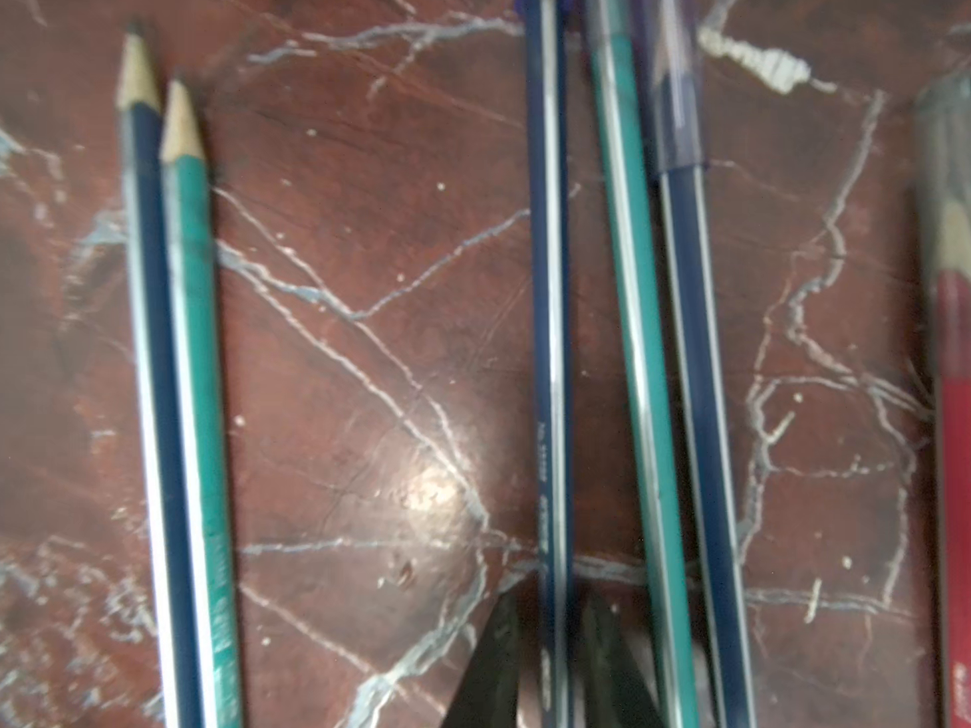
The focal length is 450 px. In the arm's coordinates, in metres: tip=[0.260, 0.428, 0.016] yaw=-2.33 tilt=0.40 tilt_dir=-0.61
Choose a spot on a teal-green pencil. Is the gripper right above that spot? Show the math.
Teal-green pencil: pixel (192, 256)
Where the gripper would land: (550, 616)
Gap right in the image: about -0.072 m
Gap up in the image: about 0.070 m
Image right, in the arm's axes = (cos(yaw), sin(yaw)) = (cos(-2.33), sin(-2.33)) = (-0.688, -0.725)
Image up, in the arm's axes = (-sin(yaw), cos(yaw)) = (0.725, -0.688)
Move = gap right * image right + gap up * image up = -0.072 * (-0.688, -0.725) + 0.070 * (0.725, -0.688) = (0.100, 0.004) m
Goal = tip + move = (0.260, 0.428) + (0.100, 0.004) = (0.360, 0.432) m
Length of the move = sqrt(0.100^2 + 0.004^2) = 0.100 m
Lined up (within 0.02 m)? 0.100 >= 0.02, so no
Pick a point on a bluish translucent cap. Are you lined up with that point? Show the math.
Bluish translucent cap: pixel (671, 74)
Where the gripper would land: (550, 616)
Gap right in the image: about 0.021 m
Gap up in the image: about 0.097 m
Image right, in the arm's axes = (cos(yaw), sin(yaw)) = (cos(-2.33), sin(-2.33)) = (-0.688, -0.725)
Image up, in the arm's axes = (-sin(yaw), cos(yaw)) = (0.725, -0.688)
Move = gap right * image right + gap up * image up = 0.021 * (-0.688, -0.725) + 0.097 * (0.725, -0.688) = (0.056, -0.082) m
Goal = tip + move = (0.260, 0.428) + (0.056, -0.082) = (0.316, 0.346) m
Length of the move = sqrt(0.056^2 + (-0.082)^2) = 0.099 m
Lined up (within 0.02 m)? 0.099 >= 0.02, so no
